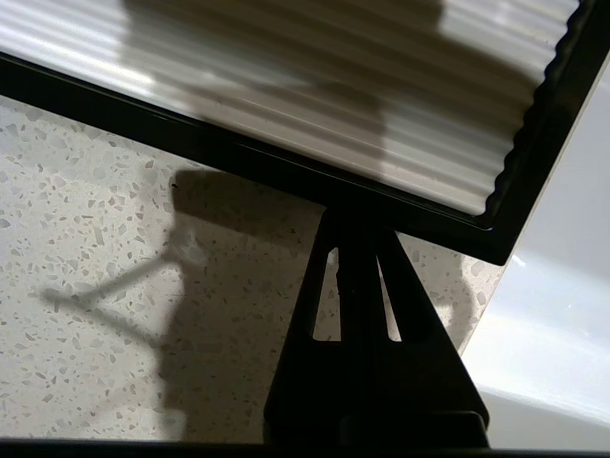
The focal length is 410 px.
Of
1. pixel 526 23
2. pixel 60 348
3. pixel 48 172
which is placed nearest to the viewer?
pixel 526 23

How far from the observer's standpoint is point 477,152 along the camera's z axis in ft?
0.306

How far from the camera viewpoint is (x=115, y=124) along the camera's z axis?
93 millimetres

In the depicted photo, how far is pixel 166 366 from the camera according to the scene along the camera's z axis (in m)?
0.188

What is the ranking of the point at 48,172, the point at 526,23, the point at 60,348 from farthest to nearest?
the point at 60,348 > the point at 48,172 > the point at 526,23

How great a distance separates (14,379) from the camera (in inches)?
7.51

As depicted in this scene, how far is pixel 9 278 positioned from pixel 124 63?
135 millimetres

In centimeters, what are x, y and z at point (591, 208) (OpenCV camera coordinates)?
(22.3, -1.6, 31.4)

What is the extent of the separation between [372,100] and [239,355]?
13.4cm

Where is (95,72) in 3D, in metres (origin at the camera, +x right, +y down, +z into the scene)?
(-0.045, -0.034, 0.091)

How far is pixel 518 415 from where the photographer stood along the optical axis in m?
0.320

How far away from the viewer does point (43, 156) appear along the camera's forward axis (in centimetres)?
16.4

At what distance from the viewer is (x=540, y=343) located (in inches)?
12.99

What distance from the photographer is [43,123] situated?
161 mm

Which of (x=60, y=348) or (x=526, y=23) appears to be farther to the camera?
(x=60, y=348)

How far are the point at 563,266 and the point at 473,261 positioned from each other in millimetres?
203

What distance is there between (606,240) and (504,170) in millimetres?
301

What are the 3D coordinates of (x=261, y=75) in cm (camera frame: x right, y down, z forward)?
(-0.9, -3.3, 9.0)

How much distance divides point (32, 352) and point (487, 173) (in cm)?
19.9

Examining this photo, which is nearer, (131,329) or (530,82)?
(530,82)

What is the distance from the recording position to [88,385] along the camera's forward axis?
191mm

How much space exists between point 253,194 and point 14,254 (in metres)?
0.103

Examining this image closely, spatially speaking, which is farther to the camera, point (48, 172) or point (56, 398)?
point (56, 398)
